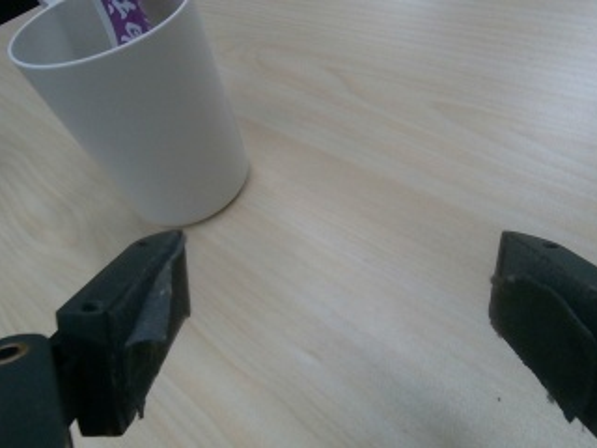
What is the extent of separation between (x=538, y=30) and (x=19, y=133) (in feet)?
1.254

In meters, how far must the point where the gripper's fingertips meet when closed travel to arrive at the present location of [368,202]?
0.095

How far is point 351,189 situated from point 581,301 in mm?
144

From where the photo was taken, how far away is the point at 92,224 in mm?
236

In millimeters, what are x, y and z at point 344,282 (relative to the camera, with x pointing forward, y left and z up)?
(177, -20, -26)

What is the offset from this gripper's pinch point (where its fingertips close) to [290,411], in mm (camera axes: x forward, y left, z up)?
(37, 13, -61)

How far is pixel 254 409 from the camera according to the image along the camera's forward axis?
0.152 meters

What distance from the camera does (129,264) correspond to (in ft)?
0.265

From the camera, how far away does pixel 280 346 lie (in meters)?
0.165

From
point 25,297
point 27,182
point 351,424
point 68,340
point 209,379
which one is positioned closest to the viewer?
point 68,340

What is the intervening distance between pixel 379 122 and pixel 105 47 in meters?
0.150

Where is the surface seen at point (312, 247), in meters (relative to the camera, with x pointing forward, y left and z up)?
(0.192, -0.007, -0.011)

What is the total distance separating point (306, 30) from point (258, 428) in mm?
291

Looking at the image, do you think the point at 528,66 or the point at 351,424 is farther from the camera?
the point at 528,66

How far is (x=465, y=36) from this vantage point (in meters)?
0.274

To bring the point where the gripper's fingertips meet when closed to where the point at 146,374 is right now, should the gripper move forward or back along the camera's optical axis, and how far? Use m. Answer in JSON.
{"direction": "back", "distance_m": 0.037}

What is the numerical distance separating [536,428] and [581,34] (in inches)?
9.50

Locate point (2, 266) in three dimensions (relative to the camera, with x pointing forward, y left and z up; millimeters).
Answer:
(230, 169, -24)

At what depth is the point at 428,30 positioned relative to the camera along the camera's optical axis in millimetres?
288

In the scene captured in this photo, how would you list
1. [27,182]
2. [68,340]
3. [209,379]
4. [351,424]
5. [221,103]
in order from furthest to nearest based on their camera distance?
[27,182], [221,103], [209,379], [351,424], [68,340]

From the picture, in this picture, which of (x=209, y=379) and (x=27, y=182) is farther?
(x=27, y=182)

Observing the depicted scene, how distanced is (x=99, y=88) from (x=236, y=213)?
9.1 centimetres

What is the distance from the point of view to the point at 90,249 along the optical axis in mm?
224

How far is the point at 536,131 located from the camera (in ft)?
0.680

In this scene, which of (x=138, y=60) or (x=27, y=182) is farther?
(x=27, y=182)

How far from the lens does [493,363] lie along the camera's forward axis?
14.4cm

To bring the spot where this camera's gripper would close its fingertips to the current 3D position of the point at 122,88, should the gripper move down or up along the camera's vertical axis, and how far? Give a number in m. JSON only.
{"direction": "up", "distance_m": 0.059}
